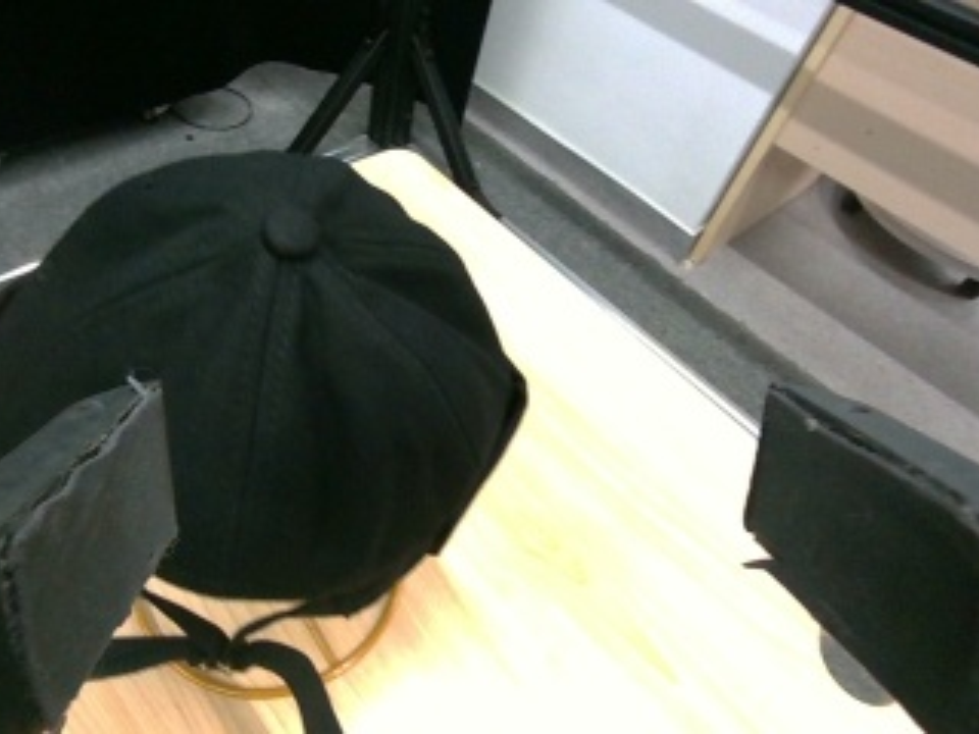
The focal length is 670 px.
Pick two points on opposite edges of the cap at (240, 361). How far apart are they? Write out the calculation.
Physical span ≈ 16.4 cm
Opposite edges: (58, 245), (467, 507)
Span in the image = sqrt((467 - 58)^2 + (507 - 245)^2) = 486 px
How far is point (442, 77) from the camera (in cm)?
147.6
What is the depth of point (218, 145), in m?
1.615
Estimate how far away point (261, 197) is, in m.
0.193
